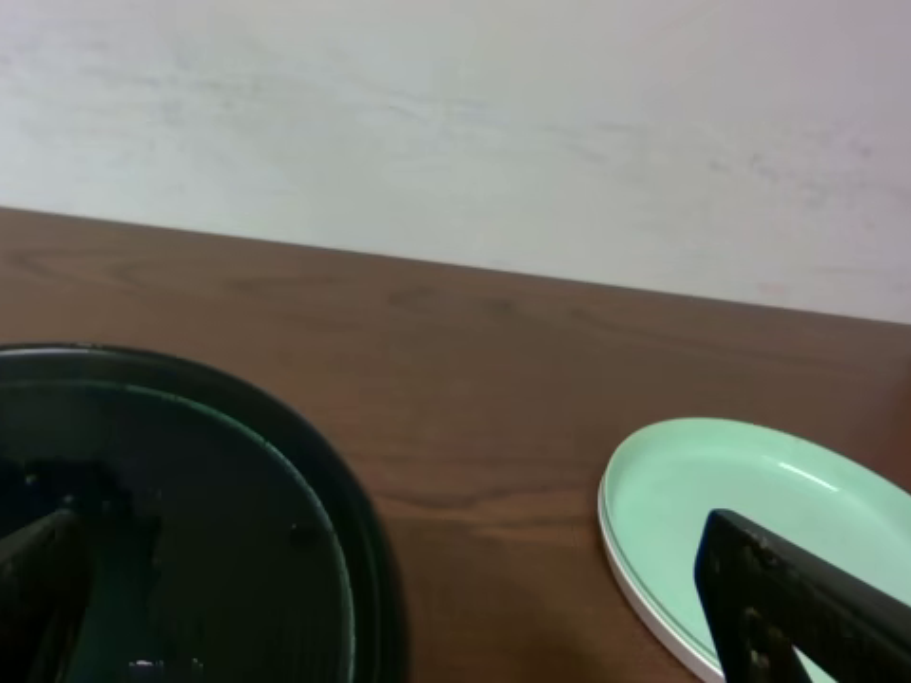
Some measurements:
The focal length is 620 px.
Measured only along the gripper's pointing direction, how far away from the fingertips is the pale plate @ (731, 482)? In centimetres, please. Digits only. 22.1
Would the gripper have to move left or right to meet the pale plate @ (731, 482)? right
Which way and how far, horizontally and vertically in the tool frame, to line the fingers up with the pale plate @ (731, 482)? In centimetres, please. right by 20.2, then down by 15.4
